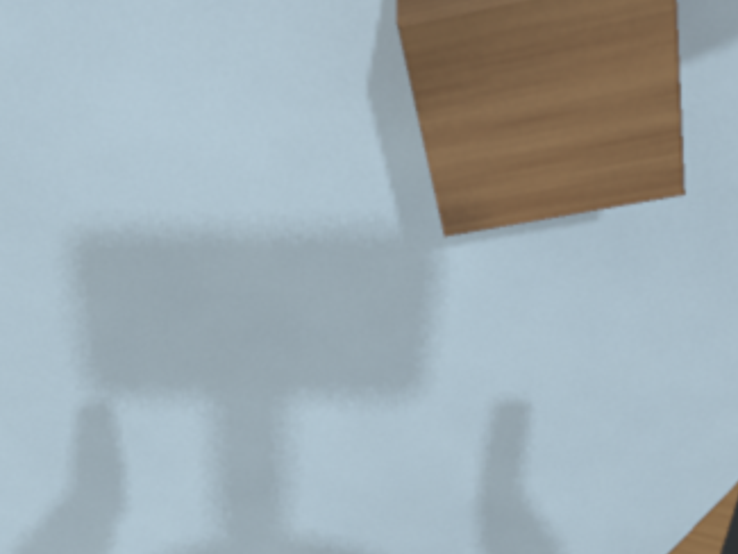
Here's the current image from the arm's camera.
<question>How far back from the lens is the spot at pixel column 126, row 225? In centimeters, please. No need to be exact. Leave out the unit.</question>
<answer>19</answer>
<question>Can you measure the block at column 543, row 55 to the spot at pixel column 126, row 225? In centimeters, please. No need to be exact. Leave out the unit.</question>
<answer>9</answer>
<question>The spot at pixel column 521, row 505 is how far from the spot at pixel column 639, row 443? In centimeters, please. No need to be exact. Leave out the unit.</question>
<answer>3</answer>
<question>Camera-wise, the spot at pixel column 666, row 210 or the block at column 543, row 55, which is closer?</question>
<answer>block at column 543, row 55</answer>
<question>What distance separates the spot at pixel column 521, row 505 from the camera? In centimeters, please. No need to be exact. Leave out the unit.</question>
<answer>24</answer>
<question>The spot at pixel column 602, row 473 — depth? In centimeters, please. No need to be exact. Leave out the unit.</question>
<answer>23</answer>
